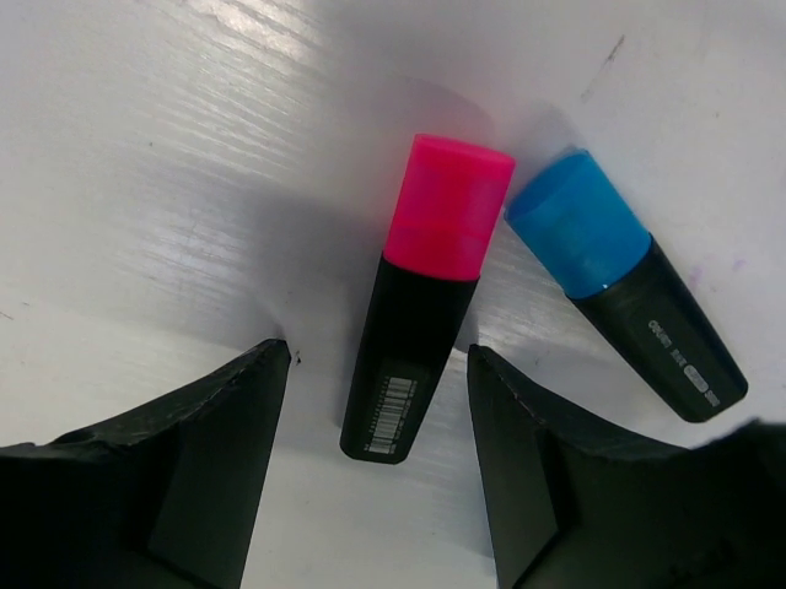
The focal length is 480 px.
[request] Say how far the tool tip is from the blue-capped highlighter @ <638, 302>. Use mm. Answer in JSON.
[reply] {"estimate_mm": 77}
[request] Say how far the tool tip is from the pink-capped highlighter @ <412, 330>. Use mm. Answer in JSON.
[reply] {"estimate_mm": 21}
